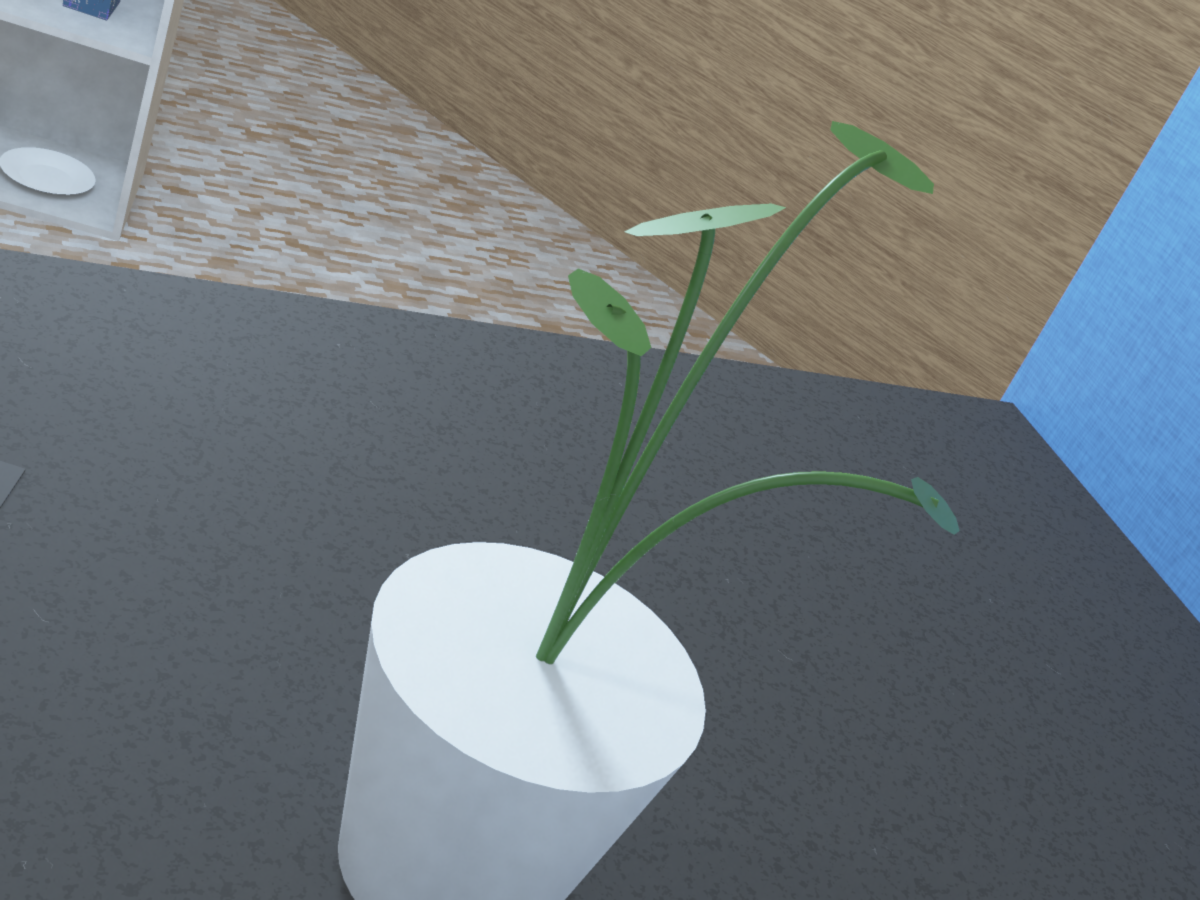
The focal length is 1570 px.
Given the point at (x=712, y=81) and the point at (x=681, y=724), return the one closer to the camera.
the point at (x=681, y=724)

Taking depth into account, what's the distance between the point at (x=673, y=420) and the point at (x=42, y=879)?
259 millimeters

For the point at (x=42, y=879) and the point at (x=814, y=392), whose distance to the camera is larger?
the point at (x=814, y=392)

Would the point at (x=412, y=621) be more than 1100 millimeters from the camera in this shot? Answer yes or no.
no

